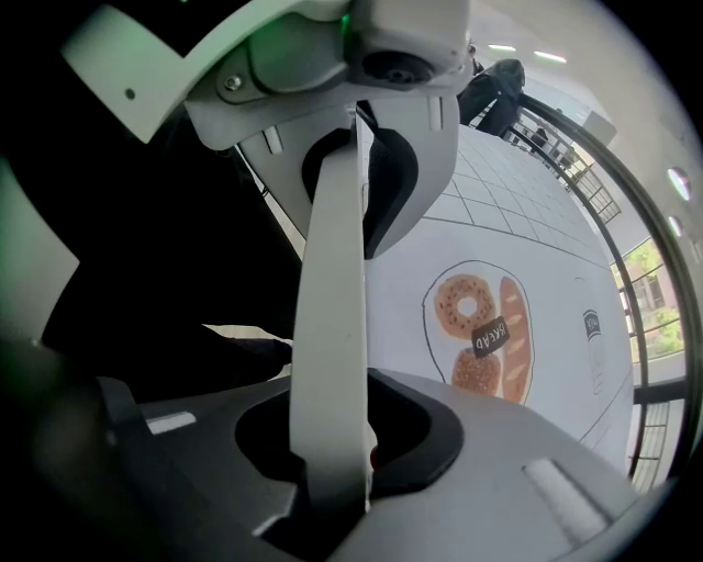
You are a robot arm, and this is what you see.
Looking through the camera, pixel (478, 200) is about 18.7 cm away.
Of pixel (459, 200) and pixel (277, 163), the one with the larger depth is pixel (459, 200).
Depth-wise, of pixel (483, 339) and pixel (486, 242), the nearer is pixel (483, 339).
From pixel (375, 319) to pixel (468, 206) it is 19.5 cm.
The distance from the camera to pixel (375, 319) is 12.6 cm.
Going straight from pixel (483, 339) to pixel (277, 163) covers 18.8 cm.
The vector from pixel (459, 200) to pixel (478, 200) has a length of 3.7 cm.
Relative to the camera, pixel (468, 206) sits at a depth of 18.0 cm.
